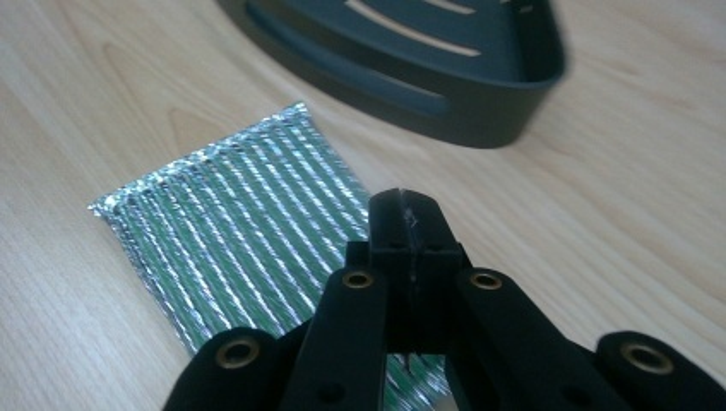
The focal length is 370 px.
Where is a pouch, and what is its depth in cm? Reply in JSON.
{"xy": [249, 232], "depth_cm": 15.0}
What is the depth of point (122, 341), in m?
0.13
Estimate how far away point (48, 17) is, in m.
0.19
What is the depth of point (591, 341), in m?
0.14
